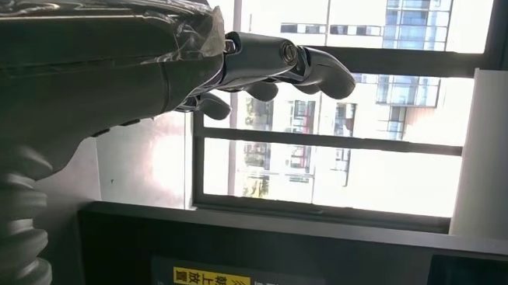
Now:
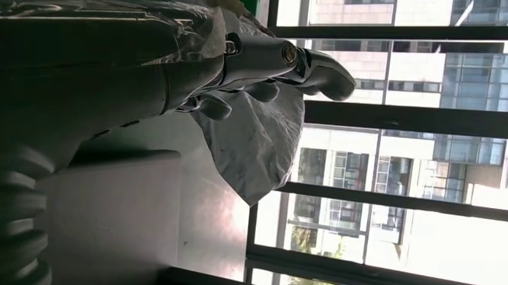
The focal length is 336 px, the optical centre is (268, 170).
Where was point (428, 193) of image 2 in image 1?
[371, 135]
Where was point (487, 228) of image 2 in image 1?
[421, 164]
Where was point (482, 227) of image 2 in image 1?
[417, 163]
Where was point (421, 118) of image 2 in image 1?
[363, 60]
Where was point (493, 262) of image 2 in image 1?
[426, 194]
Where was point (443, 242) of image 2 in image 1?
[383, 179]
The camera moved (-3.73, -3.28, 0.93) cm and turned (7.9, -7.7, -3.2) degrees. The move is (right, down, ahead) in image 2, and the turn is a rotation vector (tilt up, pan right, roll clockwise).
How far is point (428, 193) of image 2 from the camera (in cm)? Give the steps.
Match in image 1: (371, 135)
Lens distortion: small
Without the rotation = (371, 135) rotated by (-7.9, 7.7, 3.2) degrees = (423, 188)
Disparity in x = 423 - 428 = -5 px, too small to triangulate
Depth by eye ≈ 175.5 cm
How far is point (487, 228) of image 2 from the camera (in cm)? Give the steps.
Match in image 1: (421, 164)
Lens distortion: small
Without the rotation = (421, 164) rotated by (-7.9, 7.7, 3.2) degrees = (480, 223)
Disparity in x = 480 - 487 = -7 px, too small to triangulate
Depth by eye ≈ 168.4 cm
